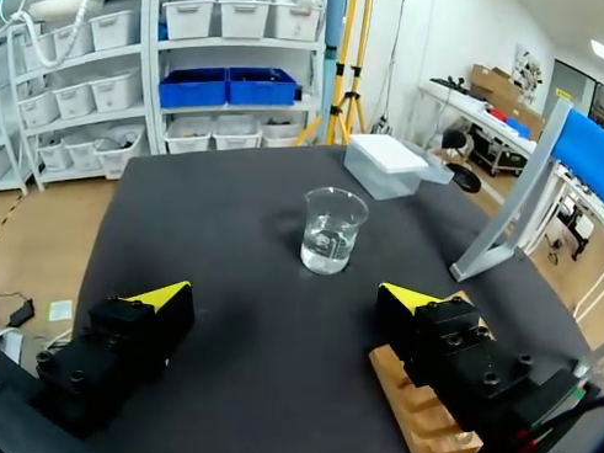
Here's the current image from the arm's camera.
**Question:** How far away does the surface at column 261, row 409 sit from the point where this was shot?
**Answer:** 7.1 in

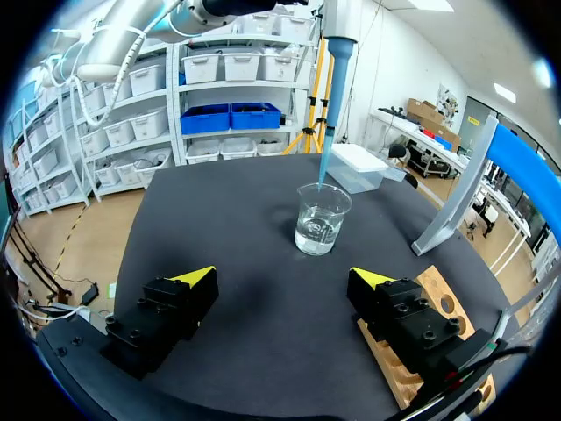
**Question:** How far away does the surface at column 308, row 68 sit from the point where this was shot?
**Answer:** 62.5 in

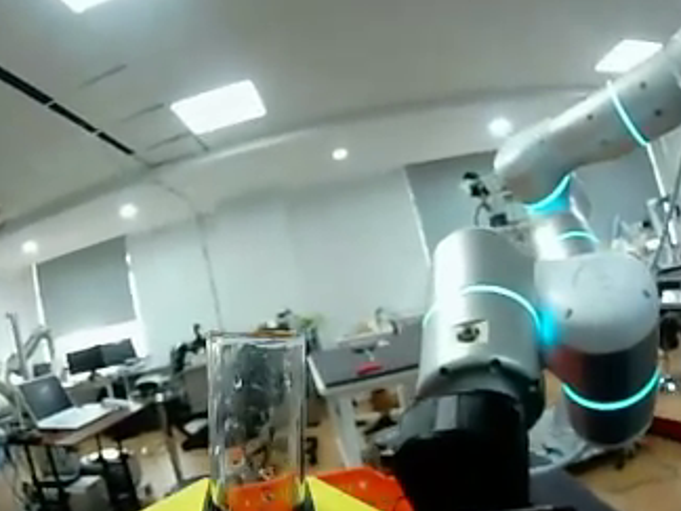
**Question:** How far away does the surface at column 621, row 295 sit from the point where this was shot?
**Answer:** 11.5 in

